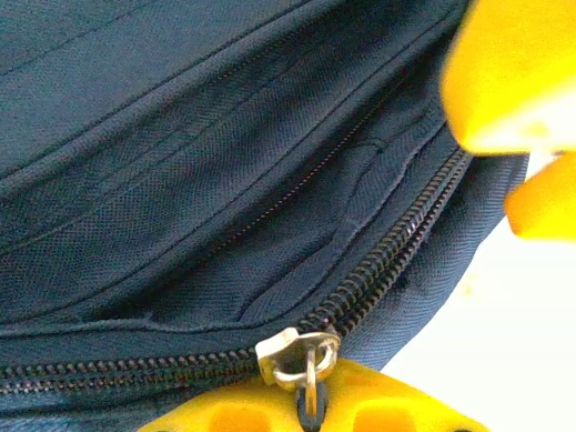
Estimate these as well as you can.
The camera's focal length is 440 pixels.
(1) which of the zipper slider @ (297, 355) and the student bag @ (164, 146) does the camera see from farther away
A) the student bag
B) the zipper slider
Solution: A)
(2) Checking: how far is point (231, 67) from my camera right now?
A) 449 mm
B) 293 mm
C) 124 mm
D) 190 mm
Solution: C)
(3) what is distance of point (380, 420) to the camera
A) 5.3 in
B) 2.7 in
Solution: B)
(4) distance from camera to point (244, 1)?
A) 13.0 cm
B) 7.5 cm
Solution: A)
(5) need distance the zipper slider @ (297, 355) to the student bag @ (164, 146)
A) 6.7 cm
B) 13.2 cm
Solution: A)
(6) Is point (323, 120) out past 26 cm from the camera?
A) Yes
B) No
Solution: B)
